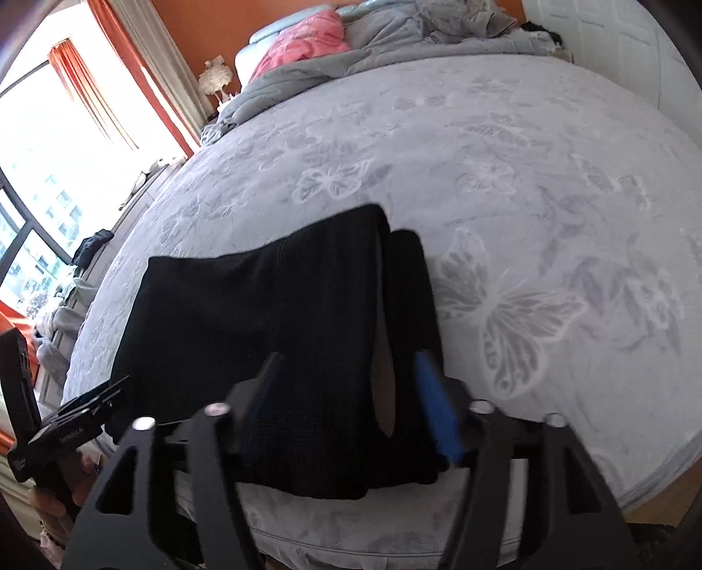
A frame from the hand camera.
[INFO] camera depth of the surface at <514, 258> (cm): 18.2
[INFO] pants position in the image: <263, 315>
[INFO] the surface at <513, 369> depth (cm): 13.8
